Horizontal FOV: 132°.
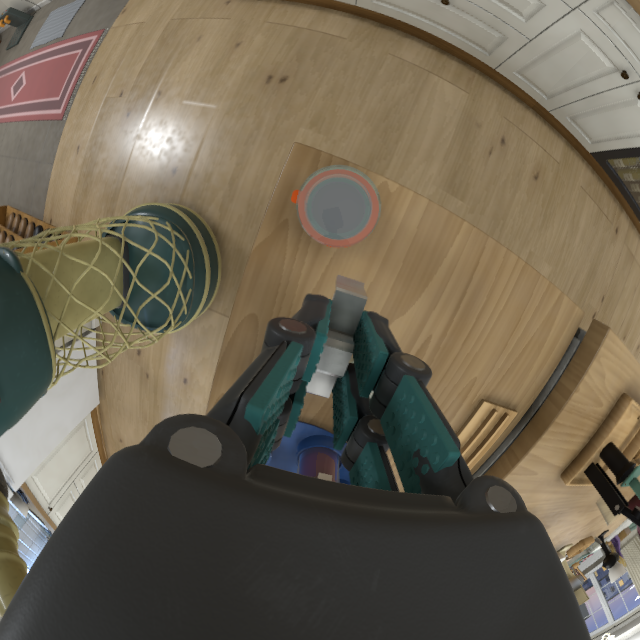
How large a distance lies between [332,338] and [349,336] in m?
0.013

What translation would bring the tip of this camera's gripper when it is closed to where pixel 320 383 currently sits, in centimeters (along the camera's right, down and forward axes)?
(-0.5, 1.4, 2.4)

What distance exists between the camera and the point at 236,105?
0.886 metres

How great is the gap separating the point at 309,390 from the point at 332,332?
1.53 inches

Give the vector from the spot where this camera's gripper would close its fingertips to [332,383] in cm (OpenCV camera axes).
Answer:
(0.1, 1.4, 2.4)

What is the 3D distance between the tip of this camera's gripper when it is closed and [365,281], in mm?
171

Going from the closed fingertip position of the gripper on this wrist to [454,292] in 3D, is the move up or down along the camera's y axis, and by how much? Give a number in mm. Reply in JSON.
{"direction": "up", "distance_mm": 51}

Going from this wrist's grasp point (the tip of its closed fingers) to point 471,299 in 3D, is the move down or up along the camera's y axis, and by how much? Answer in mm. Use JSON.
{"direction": "up", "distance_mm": 44}

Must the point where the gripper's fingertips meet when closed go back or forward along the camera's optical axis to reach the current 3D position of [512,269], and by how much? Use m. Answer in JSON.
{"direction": "forward", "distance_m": 0.139}

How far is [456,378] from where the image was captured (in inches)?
12.48

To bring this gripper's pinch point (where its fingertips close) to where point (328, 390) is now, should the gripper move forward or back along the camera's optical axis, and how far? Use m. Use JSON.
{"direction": "forward", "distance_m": 0.025}

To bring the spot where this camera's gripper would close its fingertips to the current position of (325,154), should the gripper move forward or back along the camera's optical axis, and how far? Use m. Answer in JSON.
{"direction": "forward", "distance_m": 0.113}

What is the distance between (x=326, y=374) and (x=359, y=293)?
0.047m

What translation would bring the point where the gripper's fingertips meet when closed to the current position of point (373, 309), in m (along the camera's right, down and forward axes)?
(0.051, -0.032, 0.165)

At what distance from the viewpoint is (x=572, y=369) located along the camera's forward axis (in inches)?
11.10

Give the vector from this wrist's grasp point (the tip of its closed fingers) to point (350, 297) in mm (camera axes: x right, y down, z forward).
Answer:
(9, -32, 6)

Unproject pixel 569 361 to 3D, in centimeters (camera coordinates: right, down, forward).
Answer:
(37.4, 6.2, 29.6)

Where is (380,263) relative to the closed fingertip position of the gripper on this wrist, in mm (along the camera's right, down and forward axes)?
(56, -78, 148)

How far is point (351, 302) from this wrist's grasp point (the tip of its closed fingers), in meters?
0.032

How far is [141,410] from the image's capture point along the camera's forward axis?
1.455 meters
